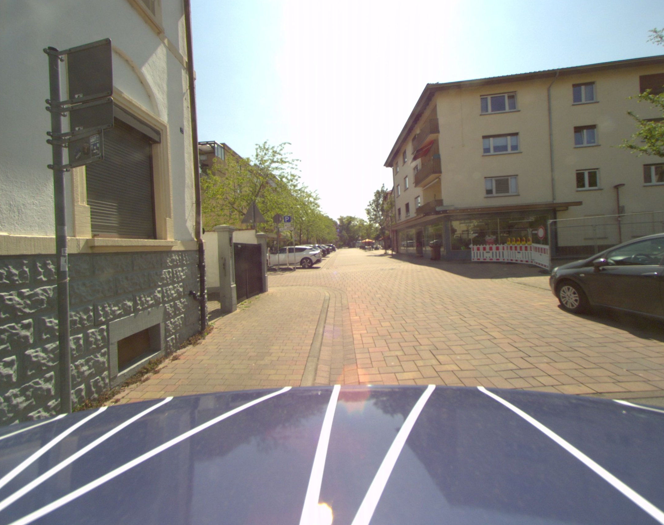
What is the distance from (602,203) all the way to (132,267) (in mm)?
24642

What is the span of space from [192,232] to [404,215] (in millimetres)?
28961

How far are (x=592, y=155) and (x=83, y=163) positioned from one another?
81.9 feet

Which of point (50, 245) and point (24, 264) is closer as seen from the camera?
point (24, 264)

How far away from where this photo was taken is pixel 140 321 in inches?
135

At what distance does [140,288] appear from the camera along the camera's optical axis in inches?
137

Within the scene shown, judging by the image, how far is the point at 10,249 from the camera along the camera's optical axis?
2.17 metres

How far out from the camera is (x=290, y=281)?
41.8 ft

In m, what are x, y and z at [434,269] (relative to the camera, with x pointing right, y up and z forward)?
(5.27, -0.35, 14.29)

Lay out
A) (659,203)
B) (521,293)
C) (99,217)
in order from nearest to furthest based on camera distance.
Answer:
1. (99,217)
2. (521,293)
3. (659,203)

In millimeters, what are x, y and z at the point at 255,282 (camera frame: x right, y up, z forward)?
(-2295, -578, 8551)

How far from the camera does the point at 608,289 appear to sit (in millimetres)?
4425

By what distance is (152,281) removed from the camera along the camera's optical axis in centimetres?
369

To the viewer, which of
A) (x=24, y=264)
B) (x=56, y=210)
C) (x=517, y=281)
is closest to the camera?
(x=24, y=264)

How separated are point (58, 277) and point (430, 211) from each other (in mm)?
20496

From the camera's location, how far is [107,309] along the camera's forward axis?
300 centimetres

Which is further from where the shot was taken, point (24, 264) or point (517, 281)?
point (517, 281)

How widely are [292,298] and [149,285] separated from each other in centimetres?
521

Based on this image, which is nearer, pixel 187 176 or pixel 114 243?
pixel 114 243

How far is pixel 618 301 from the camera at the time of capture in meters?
4.23

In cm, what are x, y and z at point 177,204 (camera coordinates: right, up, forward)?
(-239, 90, 435)

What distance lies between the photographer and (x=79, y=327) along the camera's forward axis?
2.68 m

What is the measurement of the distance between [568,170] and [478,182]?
18.3 feet
